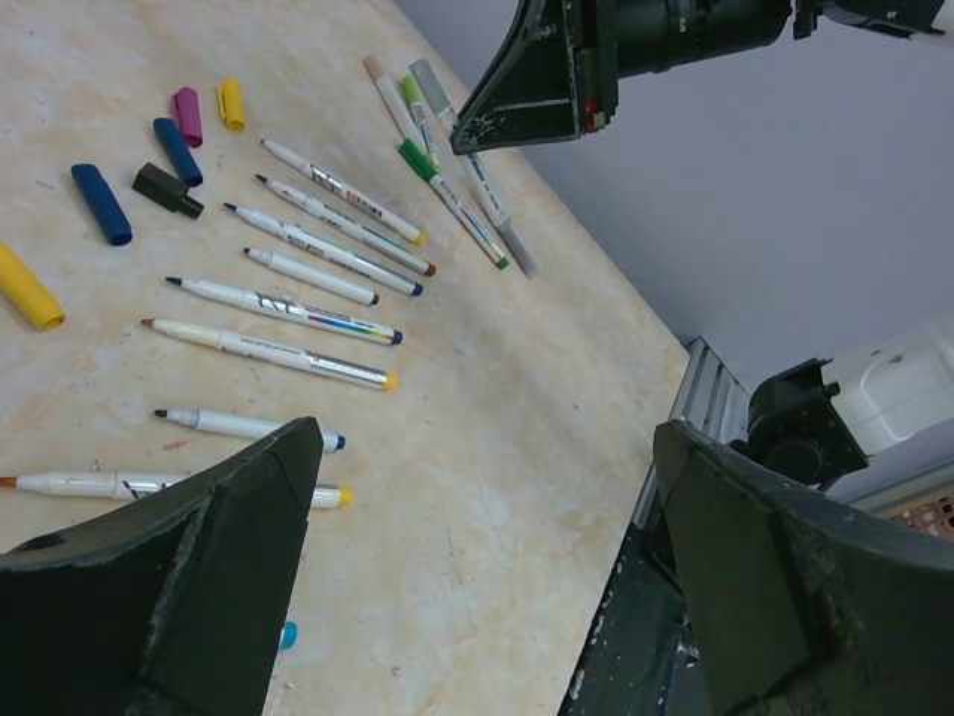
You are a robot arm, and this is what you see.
[request] What's the along-axis gap between the gripper tips and the green-capped pen at (412, 155)? Round it. Write numbers in words.
[reply] Thirty-eight centimetres.
[request] gripper has to go right for the green-capped pen at (412, 155)?
[reply] No.
